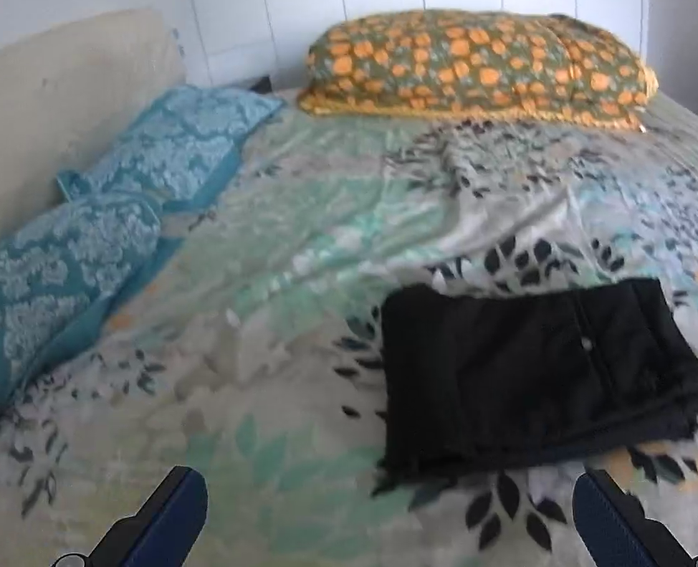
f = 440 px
Q: Say the depth of the spot at pixel (453, 562).
A: 28.5cm.
Q: Work out how far the spot at pixel (299, 206) is from the camera's viewpoint.
A: 81.9cm.
Q: Work out how far the spot at pixel (582, 457) is from the camera's viewpoint.
A: 32.9cm.
Q: Estimate depth: the spot at pixel (552, 522).
A: 29.3cm.
